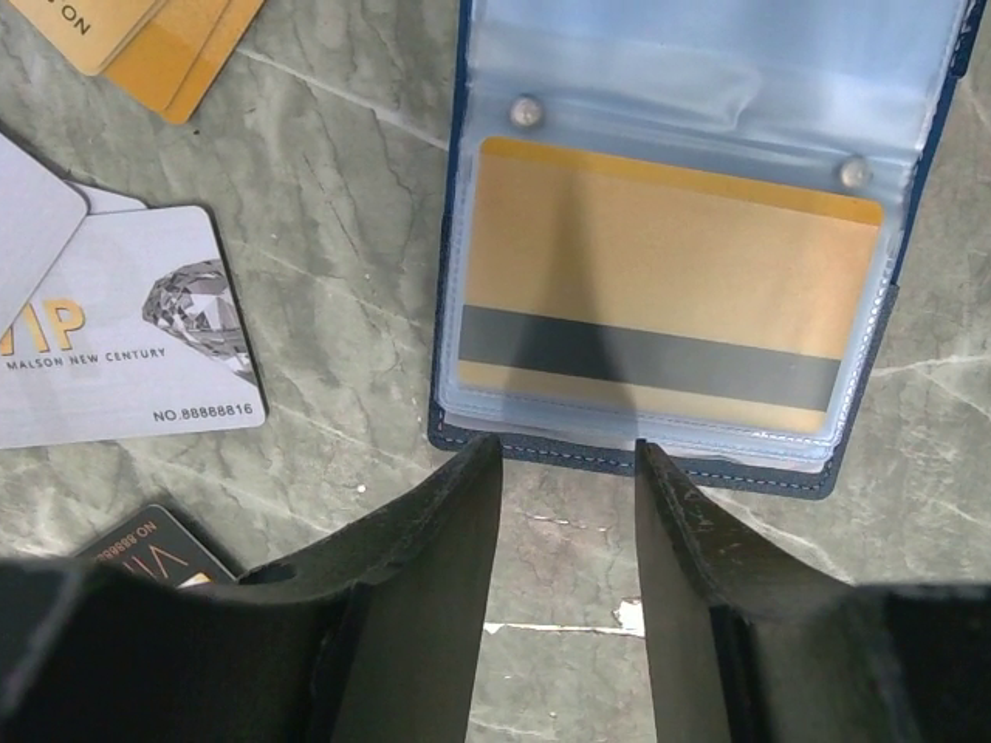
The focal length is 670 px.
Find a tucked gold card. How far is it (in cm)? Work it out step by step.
Pixel: (666, 279)
Edge pixels: (468, 259), (852, 319)
Apparent size = sqrt((852 - 468)**2 + (319 - 259)**2) = 389 px
True size ~ 8.5 cm
Depth = focal length * true size / apparent size = 670 * 8.5 / 389 = 14.6 cm
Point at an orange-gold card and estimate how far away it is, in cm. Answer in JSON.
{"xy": [150, 65], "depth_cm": 13.5}
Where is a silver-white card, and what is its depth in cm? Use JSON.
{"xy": [120, 362], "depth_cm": 16.0}
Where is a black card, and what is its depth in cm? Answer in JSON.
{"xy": [150, 548], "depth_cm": 17.6}
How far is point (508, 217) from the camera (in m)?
0.14
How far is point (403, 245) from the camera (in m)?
0.15
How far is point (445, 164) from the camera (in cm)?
14.6
